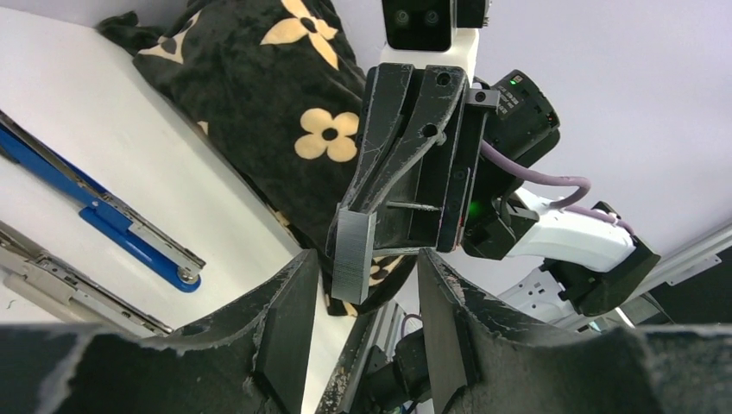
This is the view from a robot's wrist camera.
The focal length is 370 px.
Query: which is deeper pixel column 247, row 136 or the strip at pixel column 353, row 254
Result: pixel column 247, row 136
Query: How far away from the viewer does pixel column 328, row 323 sit?
Result: 64.3 cm
Query: Depth of pixel column 120, row 180 from the viewer?
Result: 48.2 cm
